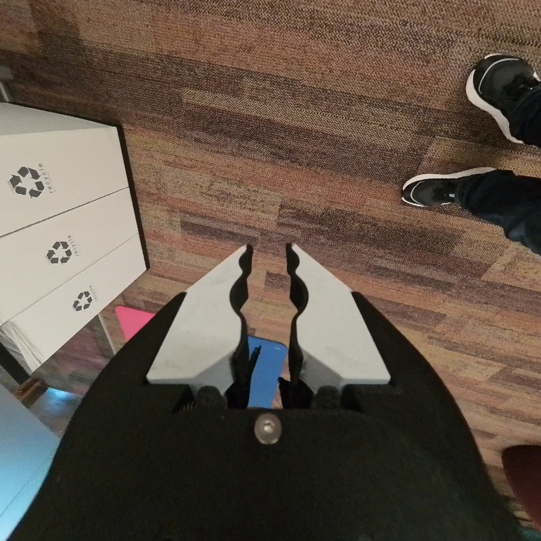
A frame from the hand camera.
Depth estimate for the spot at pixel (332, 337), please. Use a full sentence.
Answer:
The distance between the camera and the spot at pixel (332, 337) comes out to 7.4cm.
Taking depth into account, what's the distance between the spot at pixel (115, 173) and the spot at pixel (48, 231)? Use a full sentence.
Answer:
The real-world distance between the spot at pixel (115, 173) and the spot at pixel (48, 231) is approximately 38.0cm.
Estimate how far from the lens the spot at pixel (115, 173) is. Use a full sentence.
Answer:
Looking through the camera, the spot at pixel (115, 173) is about 101.0cm away.
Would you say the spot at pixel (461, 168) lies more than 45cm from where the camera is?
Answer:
Yep.
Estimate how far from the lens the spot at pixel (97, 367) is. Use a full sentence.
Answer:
From where the picture was taken, the spot at pixel (97, 367) is about 235.1cm away.
